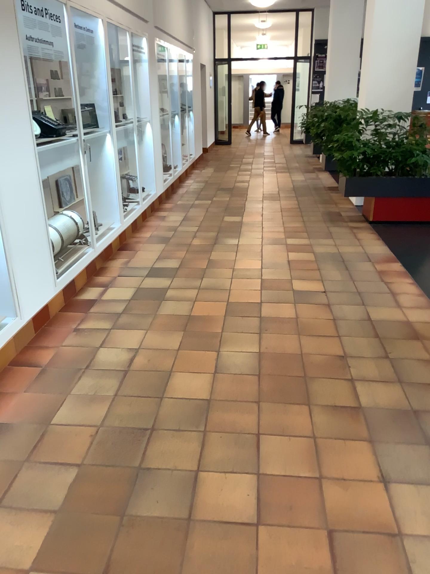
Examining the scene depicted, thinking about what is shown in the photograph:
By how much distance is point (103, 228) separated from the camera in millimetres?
4426

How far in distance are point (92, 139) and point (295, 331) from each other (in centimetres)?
237

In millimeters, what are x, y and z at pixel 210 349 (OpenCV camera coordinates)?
(-22, 426, 2930)

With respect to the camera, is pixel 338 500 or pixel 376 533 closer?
pixel 376 533

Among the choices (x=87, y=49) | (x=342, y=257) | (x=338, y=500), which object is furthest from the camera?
(x=342, y=257)

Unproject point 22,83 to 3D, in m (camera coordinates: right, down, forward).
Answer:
(-1.15, -1.19, 2.85)

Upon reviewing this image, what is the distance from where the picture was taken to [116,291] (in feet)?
12.6

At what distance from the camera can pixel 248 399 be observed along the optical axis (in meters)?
2.46

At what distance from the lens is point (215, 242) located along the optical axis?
497cm

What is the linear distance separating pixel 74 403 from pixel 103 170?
247 centimetres

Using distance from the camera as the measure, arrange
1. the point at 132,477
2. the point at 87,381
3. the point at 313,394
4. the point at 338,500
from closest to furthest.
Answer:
the point at 338,500
the point at 132,477
the point at 313,394
the point at 87,381

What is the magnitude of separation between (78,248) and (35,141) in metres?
0.90

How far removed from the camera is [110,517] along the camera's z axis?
69.8 inches

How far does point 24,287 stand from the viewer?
3.00 m

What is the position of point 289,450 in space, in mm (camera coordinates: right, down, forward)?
(330, 749, 2092)

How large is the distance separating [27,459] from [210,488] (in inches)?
32.2

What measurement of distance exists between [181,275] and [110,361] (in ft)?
4.70

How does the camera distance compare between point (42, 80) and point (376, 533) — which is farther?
point (42, 80)

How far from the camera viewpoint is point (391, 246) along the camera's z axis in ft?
15.7

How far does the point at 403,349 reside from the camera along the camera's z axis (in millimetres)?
2885

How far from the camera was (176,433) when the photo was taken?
2.22m

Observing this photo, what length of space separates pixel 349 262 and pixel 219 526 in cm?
308

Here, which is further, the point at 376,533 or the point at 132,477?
the point at 132,477
